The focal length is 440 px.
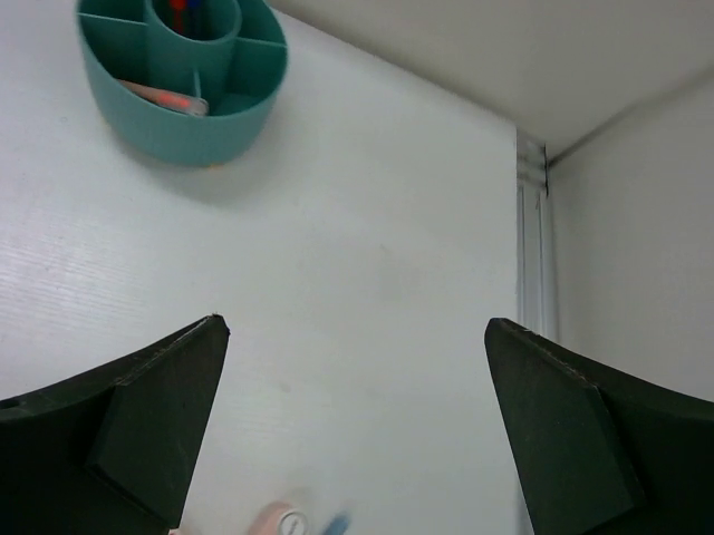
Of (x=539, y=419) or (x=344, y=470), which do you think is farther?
(x=344, y=470)

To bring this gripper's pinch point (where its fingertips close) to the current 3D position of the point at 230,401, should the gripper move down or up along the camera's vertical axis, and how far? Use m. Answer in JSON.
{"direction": "down", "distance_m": 0.088}

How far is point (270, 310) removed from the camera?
1.260 ft

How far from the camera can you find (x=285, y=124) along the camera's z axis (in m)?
0.446

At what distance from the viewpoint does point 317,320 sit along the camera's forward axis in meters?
0.399

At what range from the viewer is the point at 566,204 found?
622 mm

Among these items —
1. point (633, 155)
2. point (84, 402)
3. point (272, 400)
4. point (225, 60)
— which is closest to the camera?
point (84, 402)

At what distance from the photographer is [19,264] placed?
31.7 centimetres

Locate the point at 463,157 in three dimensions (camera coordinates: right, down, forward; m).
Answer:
(0.135, -0.133, 0.539)

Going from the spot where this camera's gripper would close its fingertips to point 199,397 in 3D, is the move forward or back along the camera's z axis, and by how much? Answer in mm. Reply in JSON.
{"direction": "back", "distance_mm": 22}

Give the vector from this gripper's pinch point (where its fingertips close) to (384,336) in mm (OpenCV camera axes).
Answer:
(30, 47, 274)

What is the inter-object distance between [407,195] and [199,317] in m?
0.254

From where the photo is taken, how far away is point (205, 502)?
32.2 cm

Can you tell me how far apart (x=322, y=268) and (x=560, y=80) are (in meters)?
0.385

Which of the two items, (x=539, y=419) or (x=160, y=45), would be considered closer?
(x=539, y=419)

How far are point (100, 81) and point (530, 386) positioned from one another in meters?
0.332

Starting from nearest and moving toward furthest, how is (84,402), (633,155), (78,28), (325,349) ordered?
(84,402) → (78,28) → (325,349) → (633,155)

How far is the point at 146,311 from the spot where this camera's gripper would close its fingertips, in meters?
0.253

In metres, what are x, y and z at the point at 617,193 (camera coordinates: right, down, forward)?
(0.337, -0.092, 0.556)

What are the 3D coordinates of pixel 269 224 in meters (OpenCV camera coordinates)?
(-0.077, -0.038, 0.407)

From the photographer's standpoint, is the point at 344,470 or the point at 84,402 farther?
the point at 344,470

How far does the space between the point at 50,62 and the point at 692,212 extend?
63.7cm

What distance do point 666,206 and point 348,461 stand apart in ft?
1.458

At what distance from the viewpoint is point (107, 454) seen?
0.265 feet

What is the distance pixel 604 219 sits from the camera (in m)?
0.565

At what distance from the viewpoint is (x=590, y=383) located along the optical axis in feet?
0.282

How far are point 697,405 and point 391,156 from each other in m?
0.443
